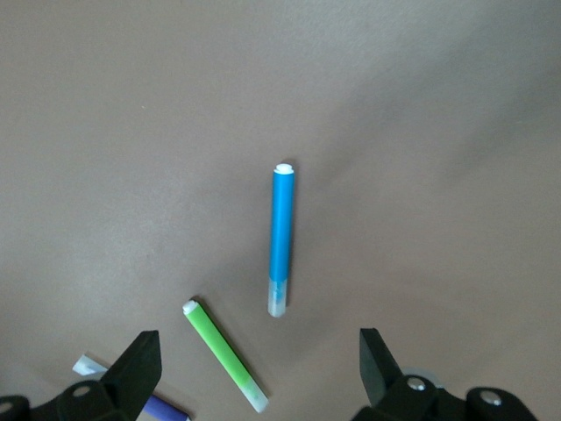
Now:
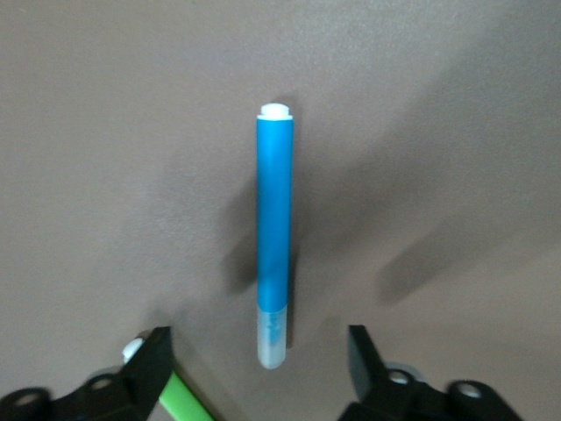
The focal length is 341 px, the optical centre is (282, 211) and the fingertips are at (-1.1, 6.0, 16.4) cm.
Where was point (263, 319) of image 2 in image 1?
[273, 286]
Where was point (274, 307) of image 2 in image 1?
[280, 278]
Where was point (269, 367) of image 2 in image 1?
[275, 316]
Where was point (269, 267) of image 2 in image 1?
[277, 255]
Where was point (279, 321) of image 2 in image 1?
[282, 287]
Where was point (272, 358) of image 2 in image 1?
[277, 311]
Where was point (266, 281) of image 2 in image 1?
[275, 264]
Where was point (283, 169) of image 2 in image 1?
[288, 202]
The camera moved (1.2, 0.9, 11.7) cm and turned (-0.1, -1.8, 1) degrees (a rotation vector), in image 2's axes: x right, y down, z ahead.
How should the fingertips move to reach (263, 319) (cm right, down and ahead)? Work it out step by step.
Same point in image 1: (273, 286)
Lens distortion: small
With the camera's turn undone = (273, 286) rotated by (0.1, 1.8, -1) degrees = (285, 285)
Parallax in y = 285 - 319 = -34 px
Pixels from centre = 285 - 211 = 74 px
Depth = (focal length · move down - pixels from centre · move ahead) / parallax = (341 · 0.9 - 74 · 11.7) / (-34) = (306.9 - 865.8) / (-34) = -558.9 / (-34) = 16.4 cm
Right of the camera = (x - centre x) · depth / focal length = (263 - 282) · 16.4 / 341 = -0.9 cm
Down from the camera = (y - centre y) · depth / focal length = (319 - 211) · 16.4 / 341 = 5.2 cm
From the fingertips = (right, down, depth) - fingertips = (-0.9, 5.2, 16.4) - (-1.1, 6.0, 16.4) = (0.2, -0.8, 0.0) cm
Would closing now pinch that exact spot? yes
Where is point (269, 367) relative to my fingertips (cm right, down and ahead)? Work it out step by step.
Same point in image 1: (275, 316)
Lens distortion: small
With the camera's turn undone = (275, 316) rotated by (0.1, 1.8, -1) degrees = (288, 315)
Parallax in y = 315 - 367 = -52 px
Pixels from centre = 315 - 211 = 104 px
Depth = (focal length · move down - pixels from centre · move ahead) / parallax = (341 · 0.9 - 104 · 11.7) / (-52) = (306.9 - 1216.8) / (-52) = -909.9 / (-52) = 17.5 cm
Right of the camera = (x - centre x) · depth / focal length = (269 - 282) · 17.5 / 341 = -0.7 cm
Down from the camera = (y - centre y) · depth / focal length = (367 - 211) · 17.5 / 341 = 8.0 cm
From the fingertips = (right, down, depth) - fingertips = (-0.7, 8.0, 17.5) - (-1.1, 6.0, 16.4) = (0.4, 2.0, 1.1) cm
Would closing now pinch that exact spot? no
